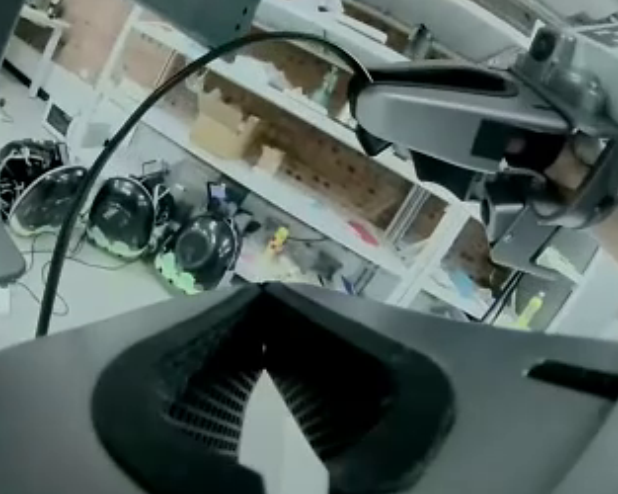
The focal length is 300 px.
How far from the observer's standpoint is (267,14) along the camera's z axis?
136.4 centimetres

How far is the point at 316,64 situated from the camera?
178.6cm

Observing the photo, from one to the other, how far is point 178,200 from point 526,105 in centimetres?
156.4

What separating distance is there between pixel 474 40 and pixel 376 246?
1.319 m

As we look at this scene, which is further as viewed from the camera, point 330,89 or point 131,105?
point 330,89

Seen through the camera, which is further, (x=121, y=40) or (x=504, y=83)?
(x=121, y=40)

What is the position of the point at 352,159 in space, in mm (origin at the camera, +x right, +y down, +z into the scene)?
(311, -590, 2023)

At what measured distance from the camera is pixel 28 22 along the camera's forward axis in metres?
1.590

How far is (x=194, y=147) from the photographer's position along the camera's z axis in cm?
136.4

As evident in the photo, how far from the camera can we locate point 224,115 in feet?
4.219

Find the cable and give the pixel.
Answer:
[95, 164]

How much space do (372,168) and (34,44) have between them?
334.8 cm

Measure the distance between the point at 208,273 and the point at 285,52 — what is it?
1550 millimetres

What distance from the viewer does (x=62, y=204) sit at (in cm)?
94.9

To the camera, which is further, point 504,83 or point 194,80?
point 194,80

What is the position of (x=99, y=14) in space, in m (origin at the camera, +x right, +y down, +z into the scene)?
(-1.799, -1.887, 1.648)

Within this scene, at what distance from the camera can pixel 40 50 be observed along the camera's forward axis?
1721 mm

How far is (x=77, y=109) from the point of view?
5.410ft
